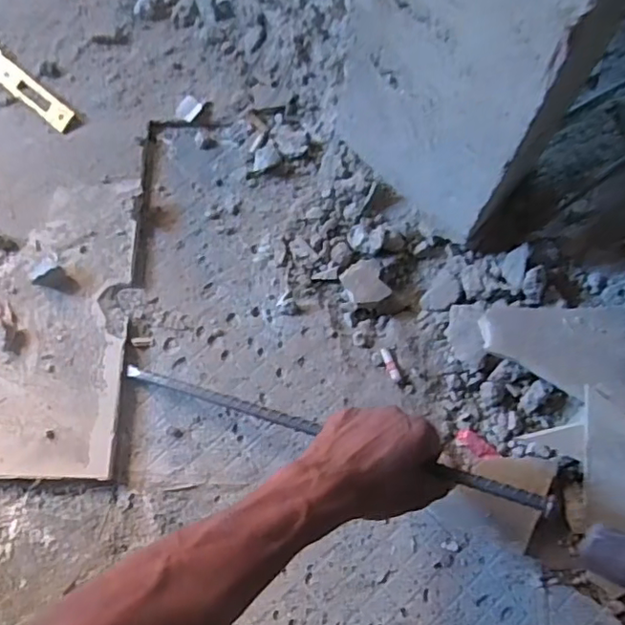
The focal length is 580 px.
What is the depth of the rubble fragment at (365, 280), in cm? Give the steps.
Edges: (354, 262), (374, 306)
True size ~ 4.9 cm
Size in the image = sqrt((374 - 354)**2 + (306 - 262)**2) = 48 px
Depth = focal length * true size / size in the image = 580 * 4.9 / 48 = 59.2 cm
